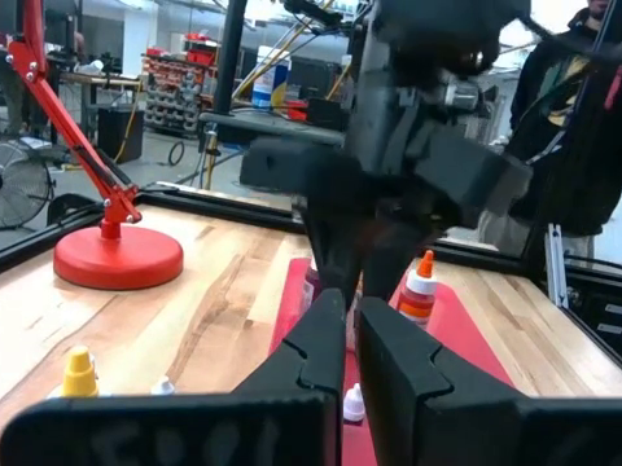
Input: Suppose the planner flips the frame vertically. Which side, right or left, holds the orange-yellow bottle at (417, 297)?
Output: right
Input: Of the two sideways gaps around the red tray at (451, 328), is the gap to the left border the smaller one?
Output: no
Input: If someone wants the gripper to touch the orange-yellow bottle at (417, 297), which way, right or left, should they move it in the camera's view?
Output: right
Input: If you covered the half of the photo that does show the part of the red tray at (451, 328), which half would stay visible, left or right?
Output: left
